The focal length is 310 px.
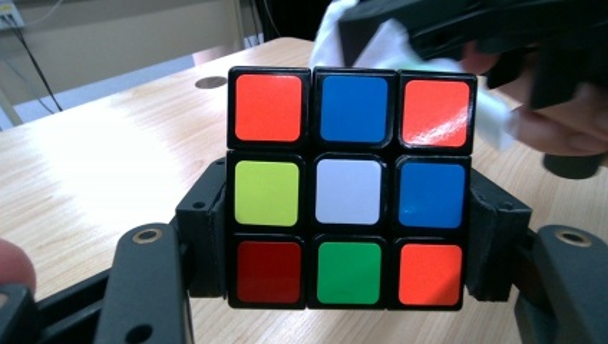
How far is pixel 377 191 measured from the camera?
0.078 metres

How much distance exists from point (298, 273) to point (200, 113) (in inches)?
13.60

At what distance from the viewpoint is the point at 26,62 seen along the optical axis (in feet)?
3.855

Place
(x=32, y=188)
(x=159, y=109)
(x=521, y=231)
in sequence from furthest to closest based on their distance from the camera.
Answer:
(x=159, y=109), (x=32, y=188), (x=521, y=231)

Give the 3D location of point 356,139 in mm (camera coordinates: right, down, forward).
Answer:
(13, -8, 77)

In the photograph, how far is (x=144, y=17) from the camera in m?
1.411

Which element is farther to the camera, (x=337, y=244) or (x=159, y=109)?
(x=159, y=109)

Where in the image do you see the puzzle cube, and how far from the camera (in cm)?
(349, 188), 7.8 cm

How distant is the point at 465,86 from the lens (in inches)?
2.95

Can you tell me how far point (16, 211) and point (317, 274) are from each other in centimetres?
30.0

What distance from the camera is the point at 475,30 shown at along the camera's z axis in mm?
109

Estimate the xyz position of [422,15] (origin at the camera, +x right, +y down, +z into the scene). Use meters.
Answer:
(0.042, -0.056, 0.111)

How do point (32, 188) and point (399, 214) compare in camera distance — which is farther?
point (32, 188)

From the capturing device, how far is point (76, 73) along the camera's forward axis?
130.3cm

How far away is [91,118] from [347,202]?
1.385 ft

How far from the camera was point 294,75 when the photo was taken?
0.075 m

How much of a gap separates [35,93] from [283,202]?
1602mm

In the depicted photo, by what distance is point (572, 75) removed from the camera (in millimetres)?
112
